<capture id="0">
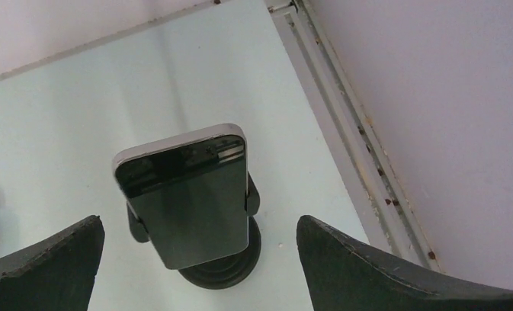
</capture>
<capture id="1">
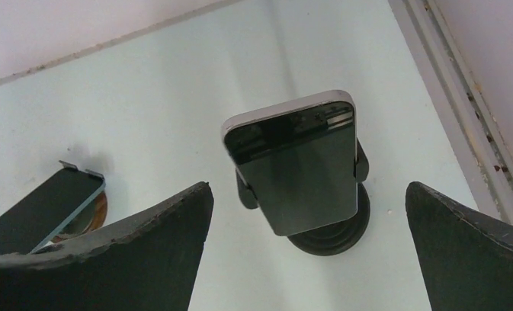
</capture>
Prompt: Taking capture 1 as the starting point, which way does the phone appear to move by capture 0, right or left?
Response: Left.

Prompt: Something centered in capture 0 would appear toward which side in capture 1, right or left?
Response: Right.

